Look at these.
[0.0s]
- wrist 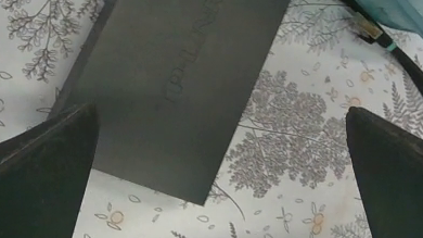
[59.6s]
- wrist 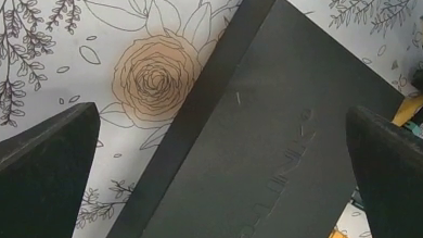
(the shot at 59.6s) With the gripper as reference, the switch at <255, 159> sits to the right.
